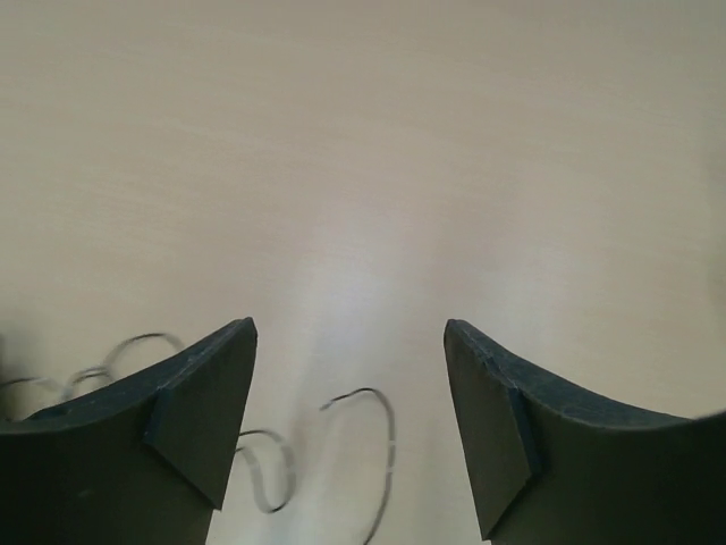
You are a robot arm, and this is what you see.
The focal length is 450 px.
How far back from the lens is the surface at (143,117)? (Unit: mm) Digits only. 323
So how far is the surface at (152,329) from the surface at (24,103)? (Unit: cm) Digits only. 21.1
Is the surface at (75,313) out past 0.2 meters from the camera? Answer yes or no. yes
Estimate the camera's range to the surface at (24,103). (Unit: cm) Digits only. 32.5
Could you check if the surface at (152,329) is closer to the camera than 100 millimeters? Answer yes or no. no
